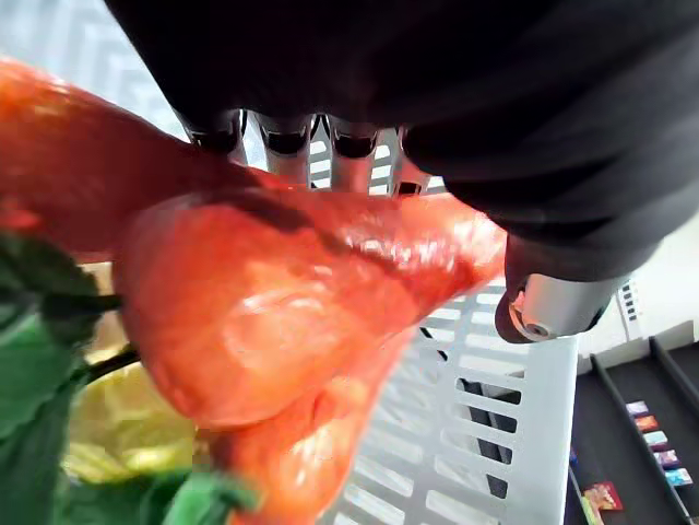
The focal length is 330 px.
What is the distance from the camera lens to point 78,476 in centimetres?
8.5

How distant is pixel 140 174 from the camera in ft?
0.258

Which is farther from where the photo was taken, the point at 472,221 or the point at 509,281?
the point at 472,221

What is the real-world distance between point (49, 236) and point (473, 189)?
0.093 metres

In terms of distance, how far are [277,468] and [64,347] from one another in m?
0.050

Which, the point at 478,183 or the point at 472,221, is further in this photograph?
the point at 472,221

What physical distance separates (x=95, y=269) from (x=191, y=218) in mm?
29

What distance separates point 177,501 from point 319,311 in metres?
0.050

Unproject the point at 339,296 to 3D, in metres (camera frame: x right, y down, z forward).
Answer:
(-0.005, 0.005, 0.075)

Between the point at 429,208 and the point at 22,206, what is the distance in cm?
10.0

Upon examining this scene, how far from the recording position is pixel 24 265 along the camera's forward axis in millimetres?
62

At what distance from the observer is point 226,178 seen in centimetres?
8.4

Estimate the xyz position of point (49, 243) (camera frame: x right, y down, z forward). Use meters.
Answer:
(-0.067, -0.007, 0.071)

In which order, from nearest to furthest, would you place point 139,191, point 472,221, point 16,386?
point 16,386, point 139,191, point 472,221

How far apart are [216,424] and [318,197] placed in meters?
0.056

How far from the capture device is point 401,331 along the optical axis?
0.090 m

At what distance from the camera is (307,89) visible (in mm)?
65

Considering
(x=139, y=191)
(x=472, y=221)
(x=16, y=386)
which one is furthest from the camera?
(x=472, y=221)

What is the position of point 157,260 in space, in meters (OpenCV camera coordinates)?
(-0.037, -0.003, 0.061)

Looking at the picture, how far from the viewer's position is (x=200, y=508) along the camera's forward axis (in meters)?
0.071

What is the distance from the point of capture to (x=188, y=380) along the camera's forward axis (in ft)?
0.220

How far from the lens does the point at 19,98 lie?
0.225 feet
